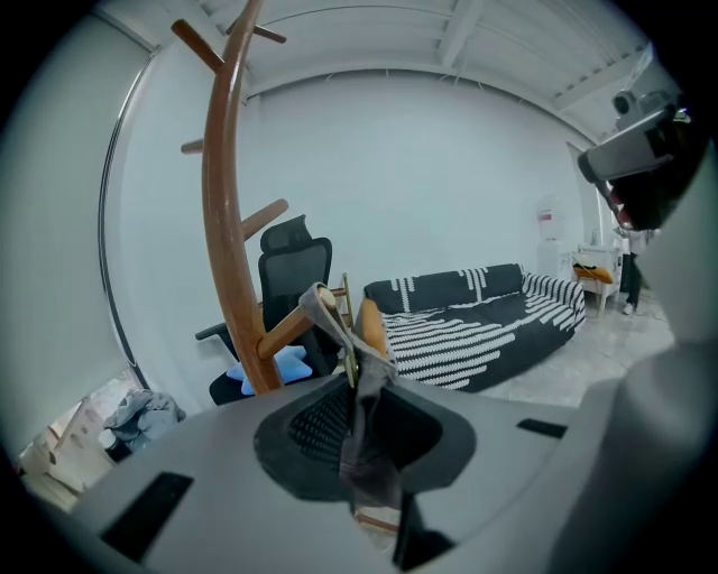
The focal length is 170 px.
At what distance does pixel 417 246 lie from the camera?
1.37 metres

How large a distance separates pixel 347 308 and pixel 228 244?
4.299ft

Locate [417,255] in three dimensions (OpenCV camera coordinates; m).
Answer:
(0.509, -0.288, 1.380)

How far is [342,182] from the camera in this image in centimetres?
127.5

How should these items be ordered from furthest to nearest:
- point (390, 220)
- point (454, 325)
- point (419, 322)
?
point (390, 220)
point (419, 322)
point (454, 325)

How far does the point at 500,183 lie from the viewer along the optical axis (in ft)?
4.04

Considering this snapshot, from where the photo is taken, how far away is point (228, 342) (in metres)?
0.75

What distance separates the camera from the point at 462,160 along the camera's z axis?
1.21m

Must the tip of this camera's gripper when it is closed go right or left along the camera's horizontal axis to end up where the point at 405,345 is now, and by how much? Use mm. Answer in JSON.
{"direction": "right", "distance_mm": 263}

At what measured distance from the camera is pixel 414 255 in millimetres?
1382

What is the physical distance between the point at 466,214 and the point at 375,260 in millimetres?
944

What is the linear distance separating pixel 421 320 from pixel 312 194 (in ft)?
4.39

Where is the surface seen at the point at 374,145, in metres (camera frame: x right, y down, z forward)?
(0.140, -1.247, 1.203)

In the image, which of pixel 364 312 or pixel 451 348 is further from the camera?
pixel 364 312

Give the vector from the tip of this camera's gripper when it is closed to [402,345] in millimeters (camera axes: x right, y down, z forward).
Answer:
(244, 273, 812)

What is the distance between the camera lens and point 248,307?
12.5cm

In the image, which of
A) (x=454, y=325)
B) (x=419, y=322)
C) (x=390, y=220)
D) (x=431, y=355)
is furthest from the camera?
(x=390, y=220)

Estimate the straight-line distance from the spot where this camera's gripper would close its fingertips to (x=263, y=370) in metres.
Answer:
0.10

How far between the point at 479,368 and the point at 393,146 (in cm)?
179.1

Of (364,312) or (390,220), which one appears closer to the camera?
(364,312)

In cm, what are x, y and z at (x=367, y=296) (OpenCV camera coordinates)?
(7.9, 6.5, 141.0)

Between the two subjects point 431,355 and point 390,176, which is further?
point 390,176

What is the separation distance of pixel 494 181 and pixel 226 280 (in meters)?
2.11

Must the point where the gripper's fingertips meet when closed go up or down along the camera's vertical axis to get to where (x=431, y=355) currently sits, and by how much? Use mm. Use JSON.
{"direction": "down", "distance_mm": 311}

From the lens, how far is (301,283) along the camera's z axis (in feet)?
2.79

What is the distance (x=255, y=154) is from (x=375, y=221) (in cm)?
133.2

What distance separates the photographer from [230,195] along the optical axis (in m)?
0.12
